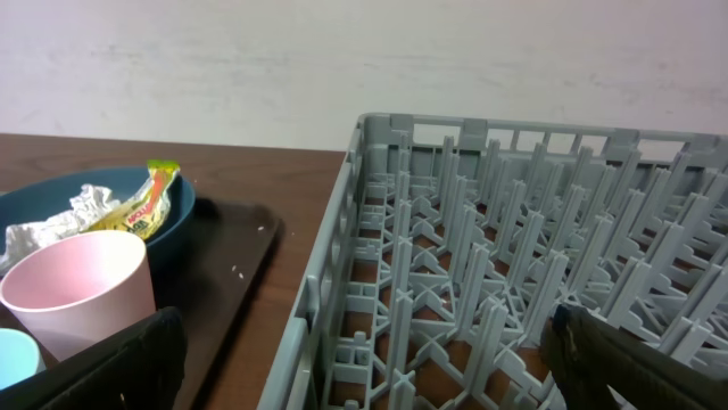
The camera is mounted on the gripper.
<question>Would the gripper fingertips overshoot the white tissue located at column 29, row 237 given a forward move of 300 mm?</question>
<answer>yes</answer>
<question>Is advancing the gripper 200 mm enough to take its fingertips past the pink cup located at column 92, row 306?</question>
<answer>yes</answer>
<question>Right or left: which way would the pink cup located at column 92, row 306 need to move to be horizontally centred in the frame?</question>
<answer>right</answer>
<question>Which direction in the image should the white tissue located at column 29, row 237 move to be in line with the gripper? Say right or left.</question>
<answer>right</answer>
